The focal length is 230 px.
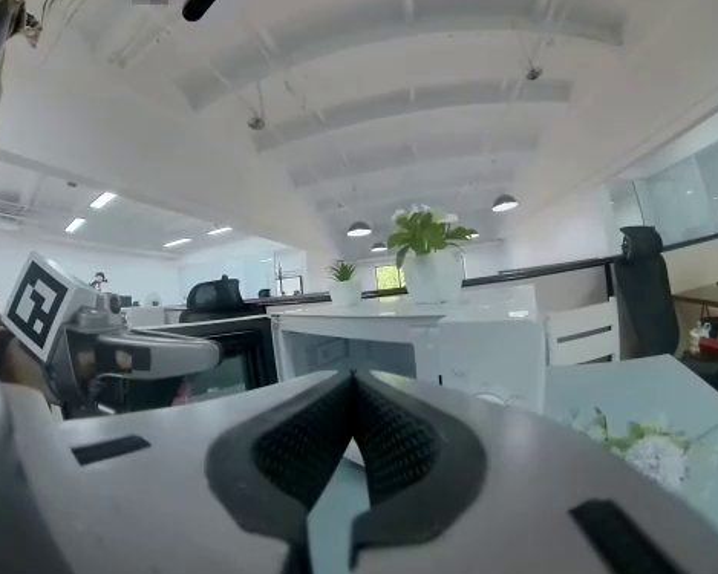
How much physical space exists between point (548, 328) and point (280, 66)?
3.345 meters

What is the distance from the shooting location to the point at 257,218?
3.877 m

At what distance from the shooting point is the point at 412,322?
24.2cm

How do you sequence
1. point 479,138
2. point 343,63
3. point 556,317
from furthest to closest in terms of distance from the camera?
1. point 479,138
2. point 343,63
3. point 556,317

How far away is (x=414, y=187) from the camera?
4.836m

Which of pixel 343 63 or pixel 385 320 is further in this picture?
pixel 343 63

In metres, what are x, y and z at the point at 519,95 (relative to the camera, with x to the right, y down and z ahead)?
(2.444, -2.789, 2.328)

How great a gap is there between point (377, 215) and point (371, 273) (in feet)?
6.723

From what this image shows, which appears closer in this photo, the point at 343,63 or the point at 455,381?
the point at 455,381

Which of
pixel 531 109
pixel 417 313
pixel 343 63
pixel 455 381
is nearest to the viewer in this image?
pixel 455 381

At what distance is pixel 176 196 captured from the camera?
2327 mm

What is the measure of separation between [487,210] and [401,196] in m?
2.358

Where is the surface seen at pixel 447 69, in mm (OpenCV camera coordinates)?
(1179, -2791, 2119)

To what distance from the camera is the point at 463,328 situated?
0.622 feet

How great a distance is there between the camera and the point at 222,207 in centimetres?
311.4

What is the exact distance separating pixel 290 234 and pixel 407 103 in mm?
3448

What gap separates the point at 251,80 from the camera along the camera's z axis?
6.517 ft

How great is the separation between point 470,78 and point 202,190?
4.086 metres

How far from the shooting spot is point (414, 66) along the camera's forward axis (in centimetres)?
211.4

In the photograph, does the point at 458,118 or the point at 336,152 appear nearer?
the point at 458,118

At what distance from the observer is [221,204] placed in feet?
10.107

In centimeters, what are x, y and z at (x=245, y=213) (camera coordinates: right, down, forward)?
(-195.9, -123.3, 359.3)

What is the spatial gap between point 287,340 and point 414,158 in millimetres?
4577
